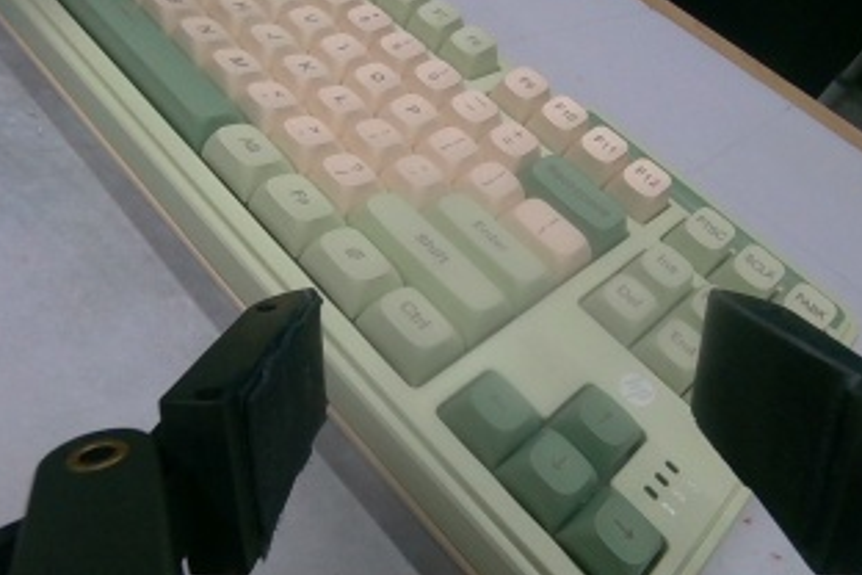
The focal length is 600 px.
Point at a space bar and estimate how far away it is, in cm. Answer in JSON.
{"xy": [178, 87], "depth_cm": 17.4}
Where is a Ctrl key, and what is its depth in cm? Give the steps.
Position in the image: (404, 327)
Edges: (381, 300), (440, 366)
Size in pixels = sqrt((440 - 381)^2 + (366 - 300)^2) = 89 px
Actual size: about 2.1 cm
Distance from the camera = focal length * actual size / size in pixels = 600 * 2.1 / 89 = 14.2 cm
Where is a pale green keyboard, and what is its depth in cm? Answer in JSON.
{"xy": [371, 167], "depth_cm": 18.1}
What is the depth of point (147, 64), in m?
0.177
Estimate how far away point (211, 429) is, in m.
0.066
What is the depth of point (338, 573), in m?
0.133
